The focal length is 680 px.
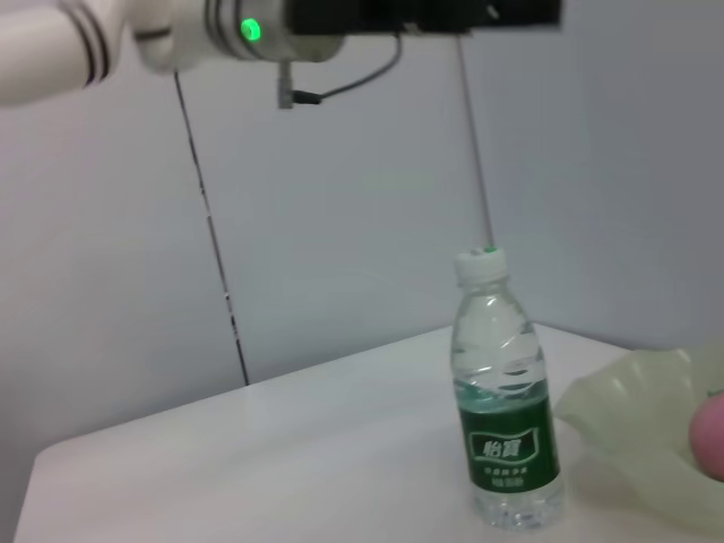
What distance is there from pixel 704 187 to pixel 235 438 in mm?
491

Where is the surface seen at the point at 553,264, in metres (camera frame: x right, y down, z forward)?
(0.219, -0.011, 0.816)

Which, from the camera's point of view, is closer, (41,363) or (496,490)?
(496,490)

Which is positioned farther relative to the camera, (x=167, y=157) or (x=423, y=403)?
(x=167, y=157)

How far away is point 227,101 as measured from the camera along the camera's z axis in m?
0.817

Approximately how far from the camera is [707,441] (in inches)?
17.12

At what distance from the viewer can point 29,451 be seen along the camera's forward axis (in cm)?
77.8

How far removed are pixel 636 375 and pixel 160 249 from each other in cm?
54.0

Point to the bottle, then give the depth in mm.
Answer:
(507, 419), 427 mm

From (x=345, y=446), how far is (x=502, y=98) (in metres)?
0.460

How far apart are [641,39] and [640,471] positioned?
39.3 cm

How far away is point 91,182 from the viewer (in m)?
0.774

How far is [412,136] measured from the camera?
35.12 inches

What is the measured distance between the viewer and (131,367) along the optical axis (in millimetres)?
813

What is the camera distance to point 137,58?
77.8 centimetres

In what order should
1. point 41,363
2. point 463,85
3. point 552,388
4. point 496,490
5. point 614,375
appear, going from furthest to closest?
point 463,85
point 41,363
point 552,388
point 614,375
point 496,490

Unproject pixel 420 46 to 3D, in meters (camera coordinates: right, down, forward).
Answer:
(0.065, -0.289, 0.880)

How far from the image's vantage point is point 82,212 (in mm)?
774
